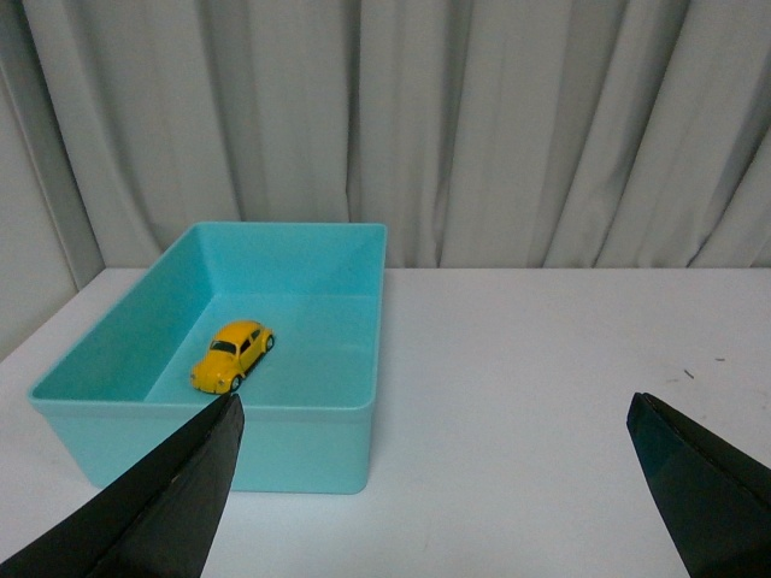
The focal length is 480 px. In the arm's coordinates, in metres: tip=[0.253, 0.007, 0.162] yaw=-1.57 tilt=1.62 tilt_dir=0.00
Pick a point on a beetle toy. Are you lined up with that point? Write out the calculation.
Beetle toy: pixel (233, 354)
Spot straight below the gripper: below the picture
Error right in the picture ≈ -0.147 m
Error up in the picture ≈ 0.299 m
Picture right, in the arm's axes = (cos(yaw), sin(yaw)) = (cos(-1.57), sin(-1.57)) = (0.001, -1.000)
Picture up, in the arm's axes = (-sin(yaw), cos(yaw)) = (1.000, 0.001)
Move = error right × picture right + error up × picture up = -0.147 × (0.001, -1.000) + 0.299 × (1.000, 0.001) = (0.299, 0.147) m
Target = tip + move = (0.253, 0.007) + (0.299, 0.147) = (0.552, 0.154) m
Distance to move = √(0.299² + 0.147²) = 0.333 m
Lined up (within 0.02 m)? 0.333 ≥ 0.02, so no
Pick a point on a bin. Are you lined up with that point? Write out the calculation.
Bin: pixel (301, 446)
Spot straight below the gripper: below the picture
Error right in the picture ≈ -0.062 m
Error up in the picture ≈ 0.168 m
Picture right, in the arm's axes = (cos(yaw), sin(yaw)) = (cos(-1.57), sin(-1.57)) = (0.001, -1.000)
Picture up, in the arm's axes = (-sin(yaw), cos(yaw)) = (1.000, 0.001)
Move = error right × picture right + error up × picture up = -0.062 × (0.001, -1.000) + 0.168 × (1.000, 0.001) = (0.168, 0.062) m
Target = tip + move = (0.253, 0.007) + (0.168, 0.062) = (0.421, 0.069) m
Distance to move = √(0.168² + 0.062²) = 0.179 m
Lined up (within 0.02 m)? 0.179 ≥ 0.02, so no
